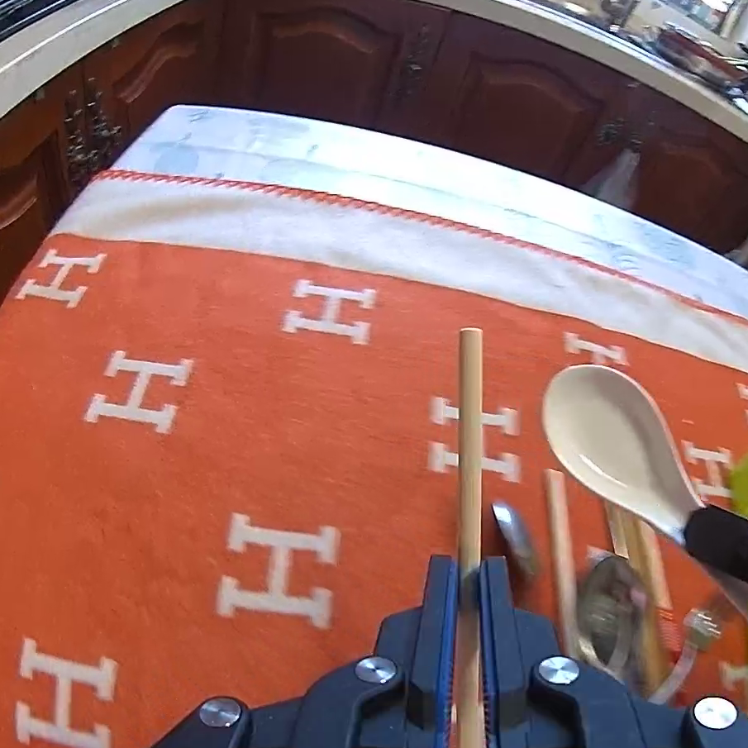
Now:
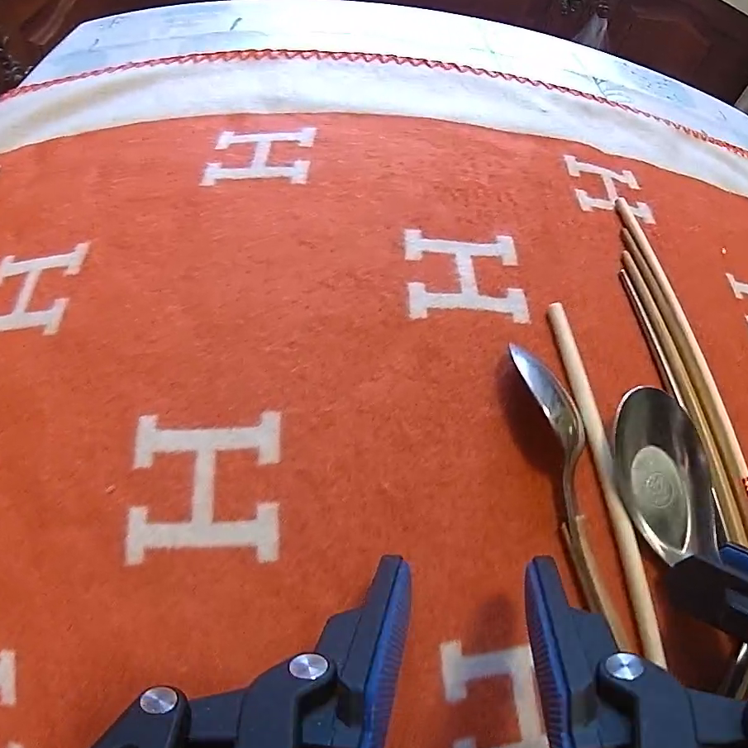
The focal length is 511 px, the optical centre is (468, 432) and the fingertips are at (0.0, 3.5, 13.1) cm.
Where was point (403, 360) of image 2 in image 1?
[425, 503]
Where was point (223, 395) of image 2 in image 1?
[297, 510]
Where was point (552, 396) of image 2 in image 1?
[525, 543]
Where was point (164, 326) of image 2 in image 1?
[254, 448]
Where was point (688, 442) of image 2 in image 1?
[627, 587]
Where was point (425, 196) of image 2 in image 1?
[454, 368]
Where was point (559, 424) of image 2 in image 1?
[528, 563]
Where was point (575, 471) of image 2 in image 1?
[536, 599]
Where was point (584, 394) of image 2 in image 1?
[560, 545]
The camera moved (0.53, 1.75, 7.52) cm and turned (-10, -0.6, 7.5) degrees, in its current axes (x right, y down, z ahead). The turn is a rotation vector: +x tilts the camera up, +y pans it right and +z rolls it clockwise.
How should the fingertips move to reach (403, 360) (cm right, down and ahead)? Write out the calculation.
Match in image 1: (425, 503)
Lens distortion: small
With the camera's turn undone = (425, 503) rotated by (10, 0.6, -7.5) degrees = (435, 418)
Disparity in y = 418 - 360 = 58 px
Pixels from centre = 418 - 432 = -14 px
Depth = (focal length * move down - pixels from centre * move ahead) / disparity = (511 * 1.75 - (-14) * 7.52) / 58 = (894.25 - (-105.28)) / 58 = 999.53 / 58 = 17.2 cm
Right of the camera = (x - centre x) * depth / focal length = (403 - 468) * 17.2 / 511 = -2.2 cm
Down from the camera = (y - centre y) * depth / focal length = (360 - 432) * 17.2 / 511 = -2.4 cm
Offset = (right, down, depth) - fingertips = (-2.2, -2.4, 17.2) - (0.0, 3.5, 13.1) = (-2.2, -5.9, 4.1) cm
Between the fingers? no
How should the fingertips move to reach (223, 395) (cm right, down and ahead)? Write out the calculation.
Match in image 1: (297, 510)
Lens distortion: too large to triangulate
Depth by eye ≈ 14.5 cm
Right of the camera ≈ -7.6 cm
Down from the camera ≈ -1.2 cm
Offset = (right, down, depth) - fingertips = (-7.6, -1.2, 14.5) - (0.0, 3.5, 13.1) = (-7.6, -4.7, 1.4) cm
Between the fingers? no
